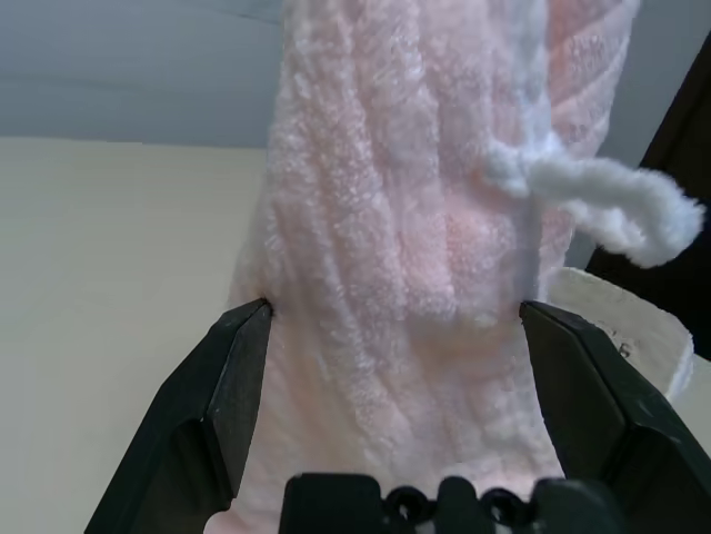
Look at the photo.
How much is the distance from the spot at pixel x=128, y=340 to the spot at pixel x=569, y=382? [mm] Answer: About 364 mm.
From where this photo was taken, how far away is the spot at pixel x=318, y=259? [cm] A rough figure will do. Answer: About 11 cm.
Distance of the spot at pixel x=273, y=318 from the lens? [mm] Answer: About 123 mm.
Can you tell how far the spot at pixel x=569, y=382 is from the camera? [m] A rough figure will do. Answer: About 0.09 m.
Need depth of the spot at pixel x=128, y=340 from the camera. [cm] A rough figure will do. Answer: About 37 cm.
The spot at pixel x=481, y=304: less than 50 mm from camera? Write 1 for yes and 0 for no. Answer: 0
